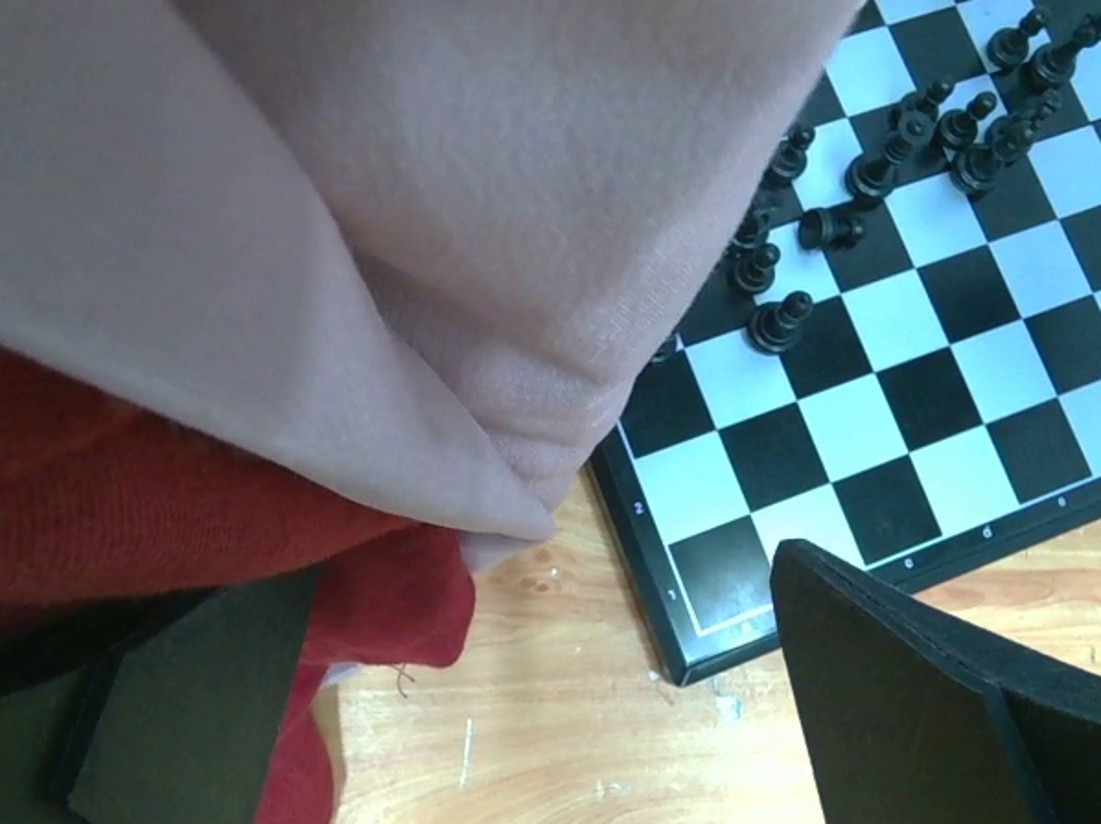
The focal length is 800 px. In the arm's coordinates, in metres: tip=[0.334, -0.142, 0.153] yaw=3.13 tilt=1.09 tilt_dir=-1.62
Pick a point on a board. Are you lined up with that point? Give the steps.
Board: pixel (1043, 366)
Spot straight below the gripper: (517, 582)
Error right in the image: about 0.193 m
Error up in the image: about 0.082 m
Image right, in the arm's axes = (cos(yaw), sin(yaw)) = (cos(3.13), sin(3.13)) = (-1.000, 0.012)
Image up, in the arm's axes = (-sin(yaw), cos(yaw)) = (-0.012, -1.000)
Move = error right * image right + error up * image up = 0.193 * (-1.000, 0.012) + 0.082 * (-0.012, -1.000) = (-0.194, -0.080) m
New position = tip + move = (0.334, -0.142) + (-0.194, -0.080) = (0.140, -0.222) m
Length of the move = sqrt((-0.194)^2 + (-0.080)^2) = 0.210 m
Lined up (within 0.02 m)? 0.210 >= 0.02, so no
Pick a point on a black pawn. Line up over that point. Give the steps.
Black pawn: pixel (776, 320)
Spot straight below the gripper: (517, 582)
Error right in the image: about 0.087 m
Error up in the image: about 0.090 m
Image right, in the arm's axes = (cos(yaw), sin(yaw)) = (cos(3.13), sin(3.13)) = (-1.000, 0.012)
Image up, in the arm's axes = (-sin(yaw), cos(yaw)) = (-0.012, -1.000)
Move = error right * image right + error up * image up = 0.087 * (-1.000, 0.012) + 0.090 * (-0.012, -1.000) = (-0.088, -0.089) m
New position = tip + move = (0.334, -0.142) + (-0.088, -0.089) = (0.246, -0.231) m
Length of the move = sqrt((-0.088)^2 + (-0.089)^2) = 0.125 m
Lined up to begin with (within 0.02 m)? 0.125 >= 0.02, so no
